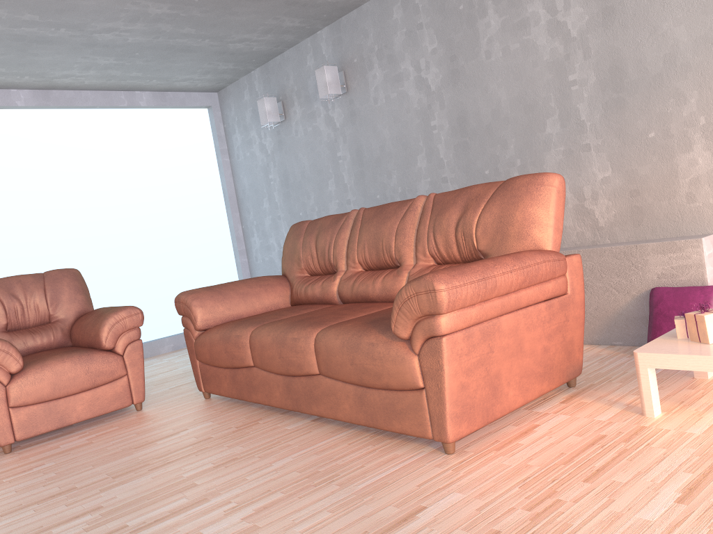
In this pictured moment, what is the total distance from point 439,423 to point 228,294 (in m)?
1.90

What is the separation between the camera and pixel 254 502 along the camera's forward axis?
2070mm

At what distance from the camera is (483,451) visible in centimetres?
217

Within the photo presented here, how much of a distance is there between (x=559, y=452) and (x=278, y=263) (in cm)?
424

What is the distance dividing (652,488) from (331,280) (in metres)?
2.15

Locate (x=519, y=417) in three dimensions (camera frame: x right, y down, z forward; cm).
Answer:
(65, 60, 245)

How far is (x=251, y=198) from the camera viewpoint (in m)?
6.18

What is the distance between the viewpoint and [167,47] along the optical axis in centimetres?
475

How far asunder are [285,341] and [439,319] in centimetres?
96

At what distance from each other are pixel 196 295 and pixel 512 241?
1.89 m

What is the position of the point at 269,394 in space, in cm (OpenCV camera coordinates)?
(-43, 63, 304)

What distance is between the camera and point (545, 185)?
2.63 m

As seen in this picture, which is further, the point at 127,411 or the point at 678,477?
the point at 127,411

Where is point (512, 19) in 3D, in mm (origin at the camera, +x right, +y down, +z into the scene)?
(917, -1459, 3640)

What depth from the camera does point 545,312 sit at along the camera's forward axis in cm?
248

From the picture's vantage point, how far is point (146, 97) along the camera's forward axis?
19.2 ft

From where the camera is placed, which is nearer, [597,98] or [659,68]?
[659,68]

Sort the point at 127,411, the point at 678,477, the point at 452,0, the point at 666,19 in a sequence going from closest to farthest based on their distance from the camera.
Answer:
the point at 678,477, the point at 666,19, the point at 127,411, the point at 452,0

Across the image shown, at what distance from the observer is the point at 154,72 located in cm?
532

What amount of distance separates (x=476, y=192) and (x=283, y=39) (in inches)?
112

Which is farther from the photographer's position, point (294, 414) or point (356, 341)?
point (294, 414)

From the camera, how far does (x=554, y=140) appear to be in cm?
356

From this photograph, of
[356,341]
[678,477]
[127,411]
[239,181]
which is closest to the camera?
[678,477]
